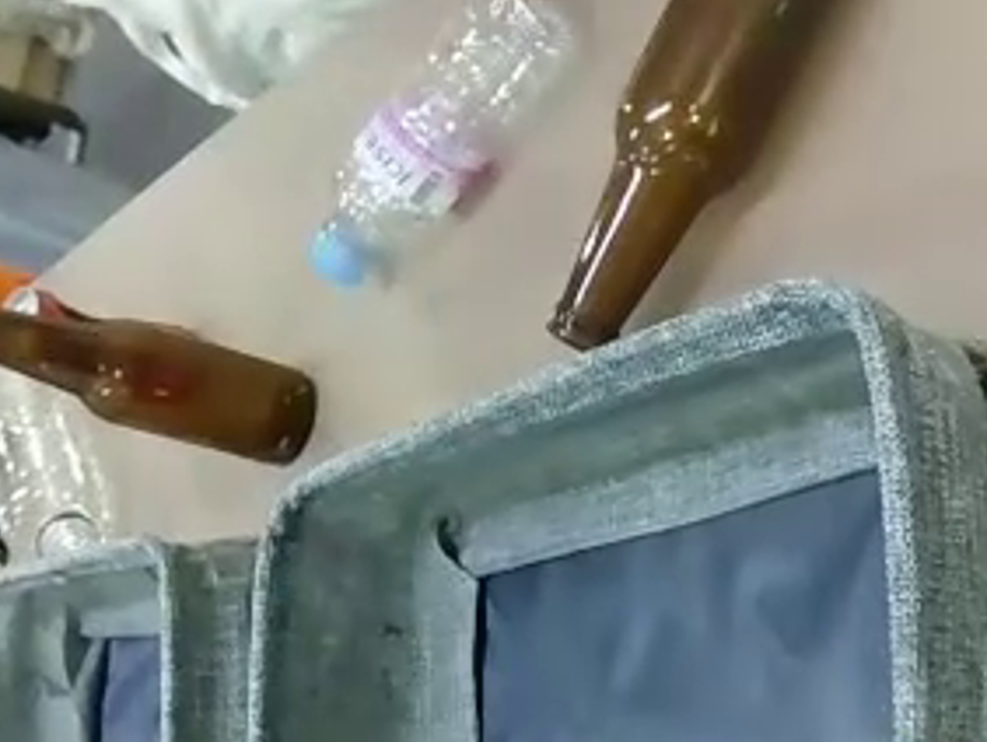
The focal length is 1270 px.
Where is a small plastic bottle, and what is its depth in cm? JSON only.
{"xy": [428, 148], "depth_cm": 56.3}
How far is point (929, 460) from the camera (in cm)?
29.9
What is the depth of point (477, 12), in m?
0.579
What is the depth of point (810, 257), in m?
0.432
